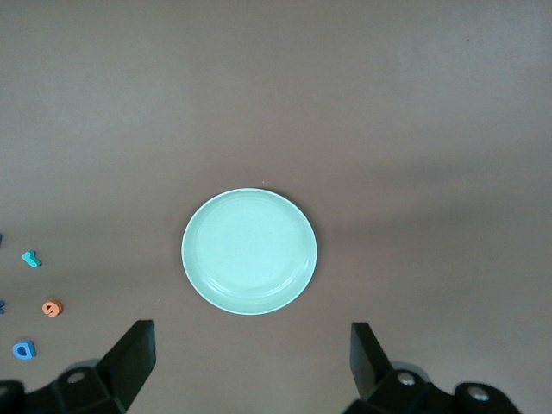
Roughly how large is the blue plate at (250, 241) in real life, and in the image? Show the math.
Real span ≈ 19.5 cm
Edges: (182, 251), (316, 251)
Apparent span = 316 - 182 = 134 px
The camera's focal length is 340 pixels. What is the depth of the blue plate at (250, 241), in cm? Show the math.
Distance = focal length · real span / apparent span = 340 · 19.5 / 134 = 49.5 cm
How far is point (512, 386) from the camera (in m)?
0.570
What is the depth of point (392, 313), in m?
0.537
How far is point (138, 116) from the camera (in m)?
0.463
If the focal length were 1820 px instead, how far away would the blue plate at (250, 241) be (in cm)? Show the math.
Distance = focal length · real span / apparent span = 1820 · 19.5 / 134 = 264.9 cm
